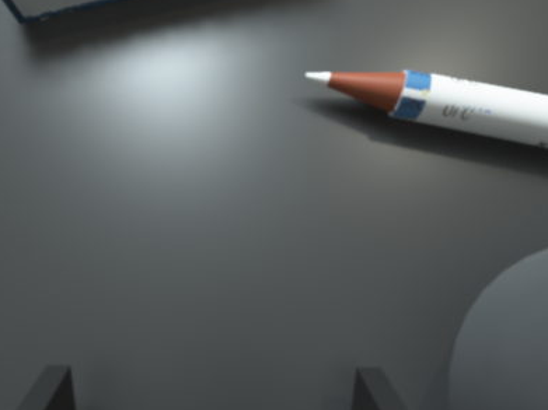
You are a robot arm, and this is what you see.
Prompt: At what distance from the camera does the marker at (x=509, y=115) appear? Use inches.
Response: 5.4 inches.

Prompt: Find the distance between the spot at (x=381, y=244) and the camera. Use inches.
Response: 5.3 inches.

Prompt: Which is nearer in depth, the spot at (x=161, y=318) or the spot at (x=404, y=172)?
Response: The spot at (x=161, y=318).

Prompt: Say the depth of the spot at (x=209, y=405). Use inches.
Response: 4.5 inches.

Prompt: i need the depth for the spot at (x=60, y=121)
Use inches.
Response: 5.5 inches.

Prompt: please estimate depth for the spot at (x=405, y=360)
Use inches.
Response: 4.9 inches.

